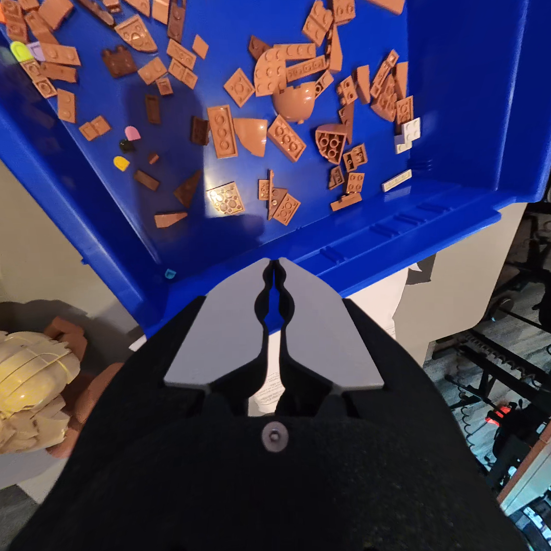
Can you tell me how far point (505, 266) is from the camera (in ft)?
5.647

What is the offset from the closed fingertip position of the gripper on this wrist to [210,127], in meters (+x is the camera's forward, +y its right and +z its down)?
(0.025, -0.047, -0.100)

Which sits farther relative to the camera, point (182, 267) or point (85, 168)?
point (182, 267)

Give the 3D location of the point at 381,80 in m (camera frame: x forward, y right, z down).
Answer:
(0.190, 0.087, -0.160)

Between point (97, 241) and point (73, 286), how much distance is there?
83mm

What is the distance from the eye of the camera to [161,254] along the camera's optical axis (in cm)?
19.6

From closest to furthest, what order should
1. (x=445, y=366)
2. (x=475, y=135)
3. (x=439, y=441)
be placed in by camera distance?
1. (x=439, y=441)
2. (x=475, y=135)
3. (x=445, y=366)

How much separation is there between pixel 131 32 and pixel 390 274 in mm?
215

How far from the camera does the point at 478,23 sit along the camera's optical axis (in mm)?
146

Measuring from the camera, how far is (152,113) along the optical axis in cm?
15.7

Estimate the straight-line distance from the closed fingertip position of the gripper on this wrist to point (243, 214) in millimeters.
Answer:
78

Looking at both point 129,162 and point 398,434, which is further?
point 129,162

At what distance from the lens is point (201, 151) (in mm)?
174

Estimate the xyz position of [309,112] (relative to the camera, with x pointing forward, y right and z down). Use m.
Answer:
(0.171, 0.025, -0.121)

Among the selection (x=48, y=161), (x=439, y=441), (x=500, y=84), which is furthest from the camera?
(x=500, y=84)

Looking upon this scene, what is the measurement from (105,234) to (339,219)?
0.181 metres

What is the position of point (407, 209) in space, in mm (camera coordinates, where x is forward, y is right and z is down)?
(194, 111, -56)

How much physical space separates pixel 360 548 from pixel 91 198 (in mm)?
191

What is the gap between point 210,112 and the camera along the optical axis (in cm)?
16.5

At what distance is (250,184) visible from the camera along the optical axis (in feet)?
0.638

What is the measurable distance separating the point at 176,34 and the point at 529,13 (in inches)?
7.93

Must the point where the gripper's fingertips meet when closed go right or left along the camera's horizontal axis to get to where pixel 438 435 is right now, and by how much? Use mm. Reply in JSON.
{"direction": "right", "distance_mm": 39}

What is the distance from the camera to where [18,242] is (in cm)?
16.5

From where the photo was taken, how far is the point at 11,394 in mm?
132

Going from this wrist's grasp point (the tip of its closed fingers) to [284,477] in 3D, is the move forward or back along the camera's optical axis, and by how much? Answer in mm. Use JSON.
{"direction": "back", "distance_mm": 100}

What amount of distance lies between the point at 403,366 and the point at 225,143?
0.183 m

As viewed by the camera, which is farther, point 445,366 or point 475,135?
point 445,366
